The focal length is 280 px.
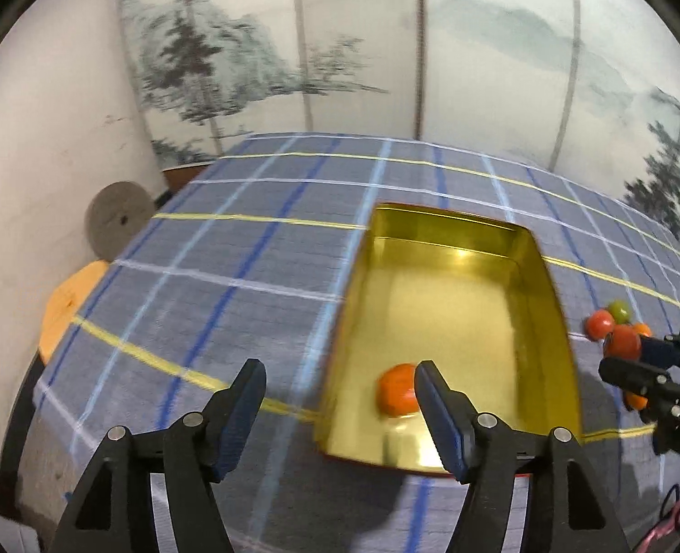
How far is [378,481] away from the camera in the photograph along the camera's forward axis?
0.482 feet

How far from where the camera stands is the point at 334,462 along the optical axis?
6.22 inches

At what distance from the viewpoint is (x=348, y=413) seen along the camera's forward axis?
18.1cm

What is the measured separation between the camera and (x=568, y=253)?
0.951 ft

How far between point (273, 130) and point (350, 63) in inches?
19.12

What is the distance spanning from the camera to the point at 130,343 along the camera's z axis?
0.224m

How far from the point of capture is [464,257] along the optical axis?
11.17 inches

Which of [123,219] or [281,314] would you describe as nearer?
[281,314]

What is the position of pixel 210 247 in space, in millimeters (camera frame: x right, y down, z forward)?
(-160, -37, 319)

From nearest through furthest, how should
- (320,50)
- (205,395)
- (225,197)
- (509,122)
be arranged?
1. (205,395)
2. (225,197)
3. (509,122)
4. (320,50)

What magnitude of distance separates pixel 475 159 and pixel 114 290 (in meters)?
0.656

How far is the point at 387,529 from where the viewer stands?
0.122 metres

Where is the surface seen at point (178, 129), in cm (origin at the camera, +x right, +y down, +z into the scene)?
(-84.4, -79.2, 114.7)

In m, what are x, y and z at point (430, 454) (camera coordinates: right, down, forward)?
(0.063, 0.121, 0.157)

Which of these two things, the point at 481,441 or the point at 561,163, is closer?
the point at 481,441

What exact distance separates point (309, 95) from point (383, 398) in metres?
1.134

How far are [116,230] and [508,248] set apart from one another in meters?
1.622

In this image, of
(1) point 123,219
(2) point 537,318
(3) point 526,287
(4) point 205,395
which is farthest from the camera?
(1) point 123,219

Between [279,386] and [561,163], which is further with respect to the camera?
[561,163]

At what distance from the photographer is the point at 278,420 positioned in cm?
18.0

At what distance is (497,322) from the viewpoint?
0.741 ft

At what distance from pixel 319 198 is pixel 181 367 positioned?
27.7cm

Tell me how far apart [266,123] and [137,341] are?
1.145 metres
